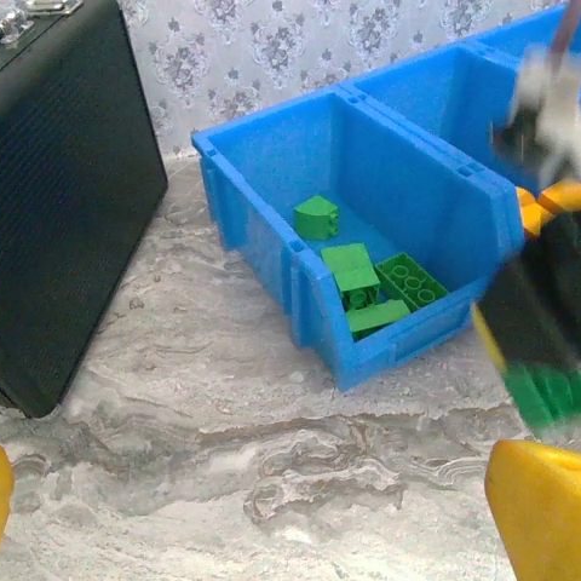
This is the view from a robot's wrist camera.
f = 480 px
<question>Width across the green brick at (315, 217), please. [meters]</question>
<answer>0.041 metres</answer>
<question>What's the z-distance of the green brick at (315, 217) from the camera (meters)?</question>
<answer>0.450 metres</answer>
